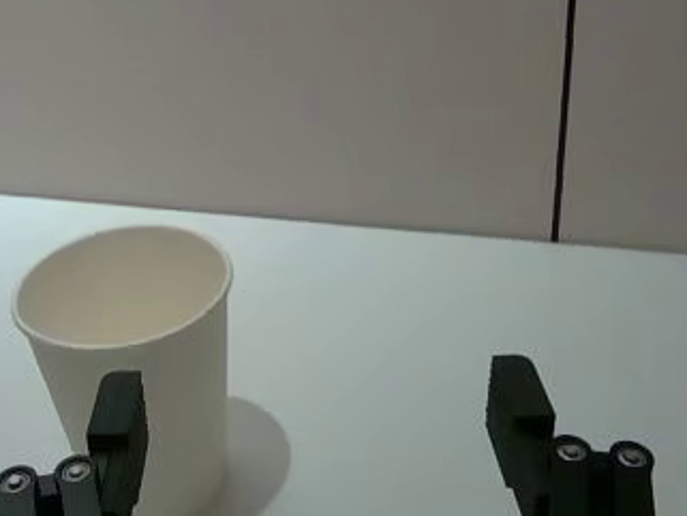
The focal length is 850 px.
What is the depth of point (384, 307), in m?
0.504
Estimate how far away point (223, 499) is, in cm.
38.2
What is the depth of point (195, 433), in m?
0.350
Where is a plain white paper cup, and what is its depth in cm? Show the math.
Position in the image: (131, 296)
Edges: (96, 234), (214, 493)
Span in pixels = sqrt((214 - 96)^2 + (493 - 234)^2) = 285 px
Physical span: about 12.7 cm
Distance from the camera = focal length * physical span / span in pixels = 850 * 12.7 / 285 = 37.9 cm
